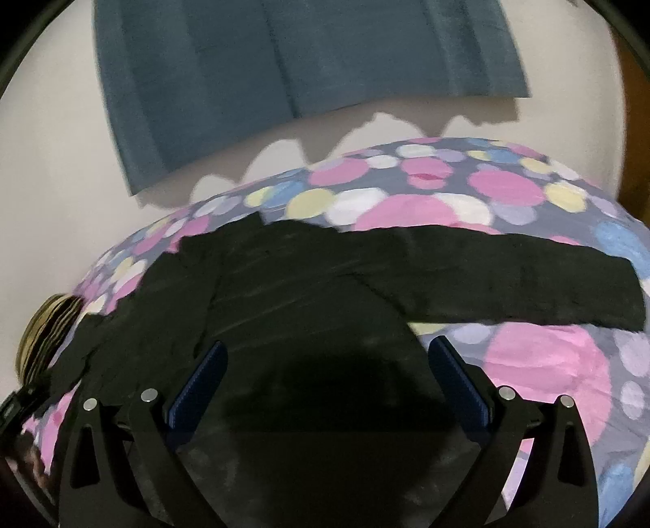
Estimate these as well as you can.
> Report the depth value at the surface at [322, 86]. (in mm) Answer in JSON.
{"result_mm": 516}
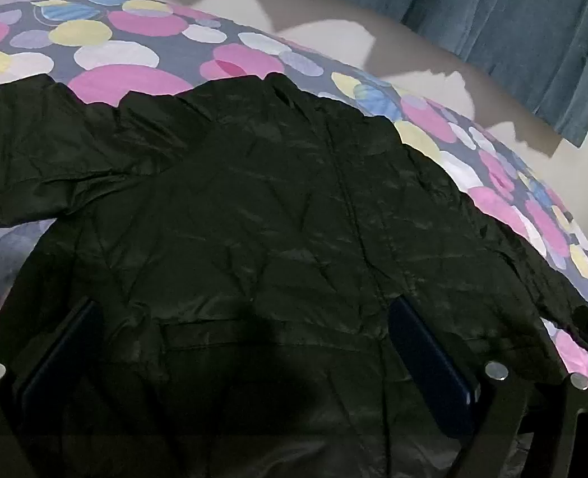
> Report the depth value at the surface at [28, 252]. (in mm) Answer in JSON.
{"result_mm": 173}
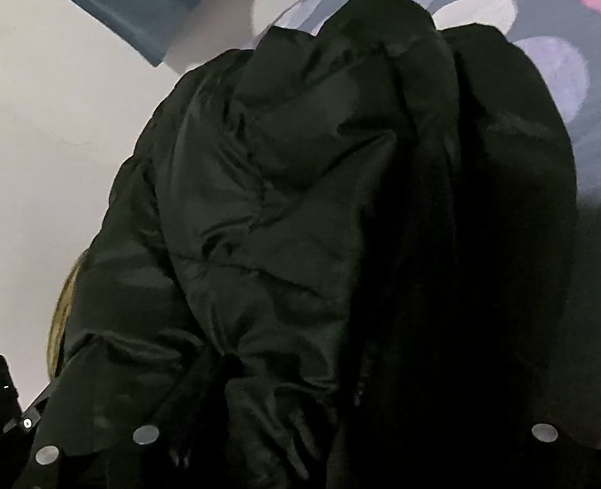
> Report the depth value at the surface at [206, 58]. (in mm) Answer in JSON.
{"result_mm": 799}
